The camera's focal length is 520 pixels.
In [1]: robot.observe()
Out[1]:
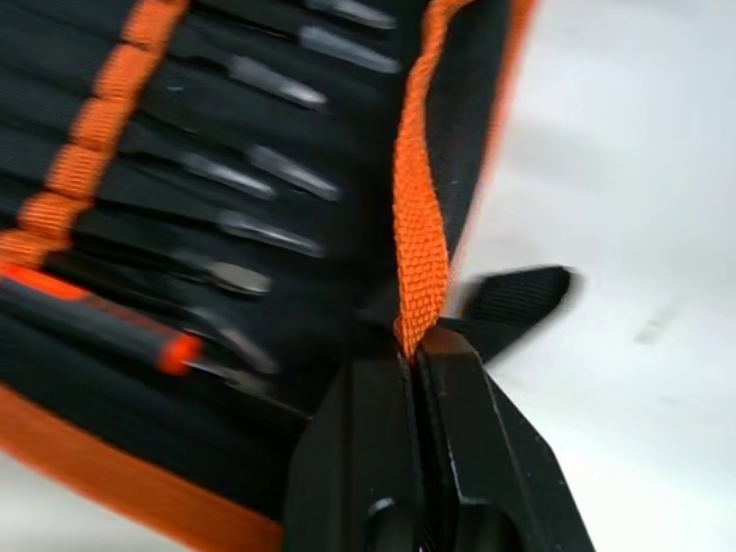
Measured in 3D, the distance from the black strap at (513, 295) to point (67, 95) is 5.1 inches.
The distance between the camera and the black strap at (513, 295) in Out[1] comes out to 5.4 inches.
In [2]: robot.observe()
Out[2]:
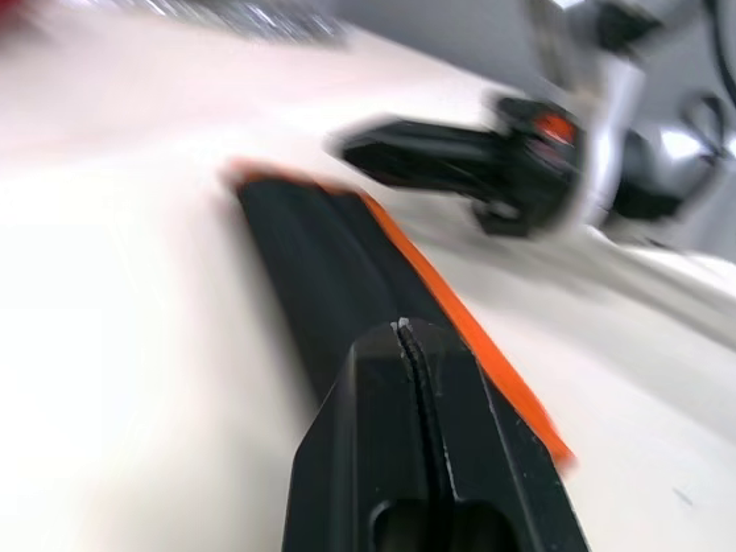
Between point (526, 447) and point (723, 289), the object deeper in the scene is point (723, 289).
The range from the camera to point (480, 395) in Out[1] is 2.7 inches.
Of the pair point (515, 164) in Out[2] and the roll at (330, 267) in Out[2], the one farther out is point (515, 164) in Out[2].
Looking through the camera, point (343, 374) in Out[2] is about 2.9 inches away.
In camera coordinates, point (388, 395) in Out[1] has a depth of 2.7 inches.
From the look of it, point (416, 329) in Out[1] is 3.3 inches from the camera.
